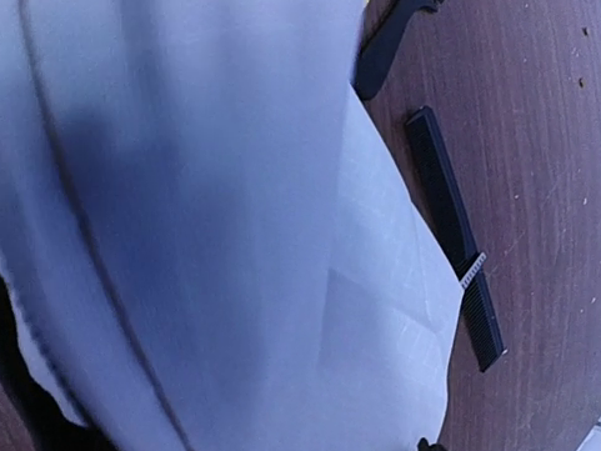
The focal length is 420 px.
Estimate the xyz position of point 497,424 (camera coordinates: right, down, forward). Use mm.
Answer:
(146, 148, 268)

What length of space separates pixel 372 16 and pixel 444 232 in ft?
0.374

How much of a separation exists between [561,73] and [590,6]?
5.99 inches

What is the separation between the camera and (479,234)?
0.757 ft

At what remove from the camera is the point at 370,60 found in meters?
0.177

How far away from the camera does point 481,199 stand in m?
0.230

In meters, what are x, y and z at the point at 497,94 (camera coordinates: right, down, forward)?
(0.122, -0.083, 0.236)

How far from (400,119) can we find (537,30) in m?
0.184

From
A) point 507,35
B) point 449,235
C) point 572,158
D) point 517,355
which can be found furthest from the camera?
point 572,158

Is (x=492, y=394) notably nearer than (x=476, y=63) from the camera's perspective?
No

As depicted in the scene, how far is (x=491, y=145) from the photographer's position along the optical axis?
0.234m

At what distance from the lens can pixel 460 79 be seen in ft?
0.704

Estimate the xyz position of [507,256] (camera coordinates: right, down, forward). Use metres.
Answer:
(0.134, 0.020, 0.251)

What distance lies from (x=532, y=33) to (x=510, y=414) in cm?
29.3

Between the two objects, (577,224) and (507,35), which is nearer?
(507,35)

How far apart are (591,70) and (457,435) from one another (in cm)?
36.0

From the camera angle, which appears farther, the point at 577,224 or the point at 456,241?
the point at 577,224

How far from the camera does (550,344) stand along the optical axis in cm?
30.4

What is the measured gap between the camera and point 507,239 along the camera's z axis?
9.83 inches

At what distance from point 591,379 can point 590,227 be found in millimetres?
196

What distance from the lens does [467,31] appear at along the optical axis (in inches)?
8.59

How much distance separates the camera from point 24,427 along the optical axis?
11.2cm

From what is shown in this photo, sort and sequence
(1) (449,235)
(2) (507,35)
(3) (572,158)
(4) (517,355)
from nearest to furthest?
(1) (449,235), (2) (507,35), (4) (517,355), (3) (572,158)
